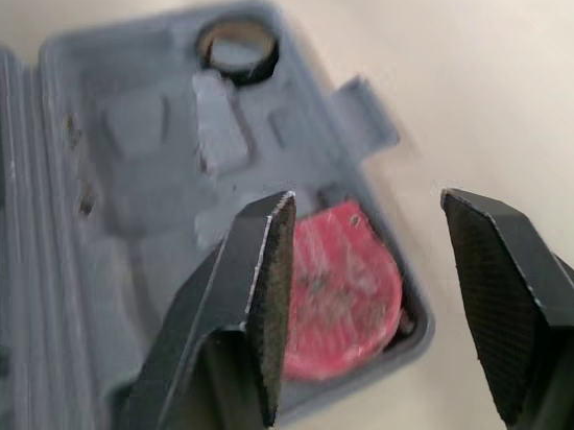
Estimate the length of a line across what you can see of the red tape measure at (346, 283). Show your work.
Actual size ≈ 6.4 cm
Edges: (339, 375), (354, 202)
Apparent size = √((354 − 339)² + (375 − 202)²) = 174 px
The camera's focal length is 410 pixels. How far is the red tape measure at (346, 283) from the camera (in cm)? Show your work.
Distance = focal length × actual size / apparent size = 410 × 6.4 / 174 = 15.1 cm
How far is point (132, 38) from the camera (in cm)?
20.1
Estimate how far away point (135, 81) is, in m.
0.202
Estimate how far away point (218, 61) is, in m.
0.204
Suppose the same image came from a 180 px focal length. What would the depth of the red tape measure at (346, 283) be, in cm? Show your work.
Distance = focal length × actual size / apparent size = 180 × 6.4 / 174 = 6.6 cm
